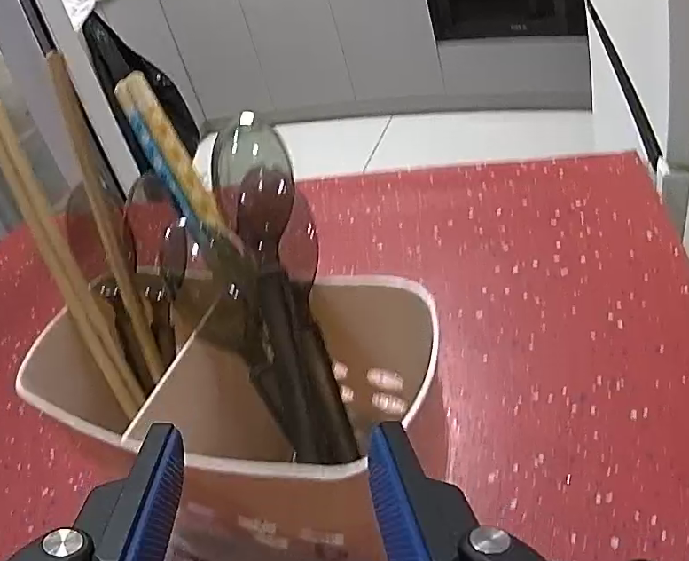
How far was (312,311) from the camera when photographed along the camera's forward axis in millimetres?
200

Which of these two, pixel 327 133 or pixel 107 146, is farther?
pixel 327 133

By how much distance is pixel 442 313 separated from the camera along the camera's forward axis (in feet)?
1.17

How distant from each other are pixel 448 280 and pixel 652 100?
1.182 feet

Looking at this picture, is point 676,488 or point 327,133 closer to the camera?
point 676,488

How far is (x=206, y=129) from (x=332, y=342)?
7.400 feet

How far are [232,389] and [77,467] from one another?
7.44 inches

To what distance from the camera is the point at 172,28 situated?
199.2 centimetres

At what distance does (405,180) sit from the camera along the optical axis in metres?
0.51

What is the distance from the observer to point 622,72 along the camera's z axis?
27.64 inches

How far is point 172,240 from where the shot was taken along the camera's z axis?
0.678ft

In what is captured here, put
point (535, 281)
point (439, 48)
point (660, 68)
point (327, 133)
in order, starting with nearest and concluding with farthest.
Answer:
point (535, 281), point (660, 68), point (439, 48), point (327, 133)

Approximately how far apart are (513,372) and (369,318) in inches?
5.89

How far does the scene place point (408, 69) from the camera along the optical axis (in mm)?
1857

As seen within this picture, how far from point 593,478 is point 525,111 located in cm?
180.7

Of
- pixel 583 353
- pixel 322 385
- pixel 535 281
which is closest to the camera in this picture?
pixel 322 385

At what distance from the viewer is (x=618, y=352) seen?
0.29m

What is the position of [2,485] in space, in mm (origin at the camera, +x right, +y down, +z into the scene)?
(-237, 144, 308)

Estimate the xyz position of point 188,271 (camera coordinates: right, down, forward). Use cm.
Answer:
(-6.1, -0.4, 20.7)

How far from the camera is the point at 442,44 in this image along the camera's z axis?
1.76 meters

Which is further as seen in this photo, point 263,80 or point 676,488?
point 263,80

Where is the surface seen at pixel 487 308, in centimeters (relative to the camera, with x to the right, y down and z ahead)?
(9.4, 1.8, 35.2)

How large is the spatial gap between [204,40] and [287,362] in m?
2.14
